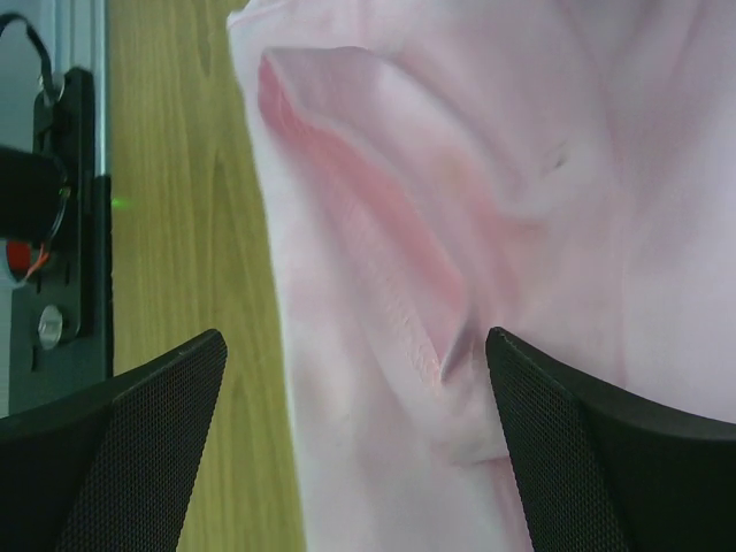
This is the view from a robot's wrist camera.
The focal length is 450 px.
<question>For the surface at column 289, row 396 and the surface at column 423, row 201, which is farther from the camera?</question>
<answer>The surface at column 289, row 396 is more distant.</answer>
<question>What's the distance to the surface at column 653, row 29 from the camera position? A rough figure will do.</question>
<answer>I'd estimate 0.14m.</answer>
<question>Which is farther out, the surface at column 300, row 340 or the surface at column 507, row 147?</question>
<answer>The surface at column 300, row 340, by depth.</answer>
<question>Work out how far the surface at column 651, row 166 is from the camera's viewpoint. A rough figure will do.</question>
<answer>The camera is 0.14m from the surface at column 651, row 166.</answer>
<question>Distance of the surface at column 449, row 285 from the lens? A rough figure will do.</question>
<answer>The surface at column 449, row 285 sits about 0.16m away.</answer>
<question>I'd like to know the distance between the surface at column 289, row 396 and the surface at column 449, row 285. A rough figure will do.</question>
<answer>Around 0.09m.</answer>
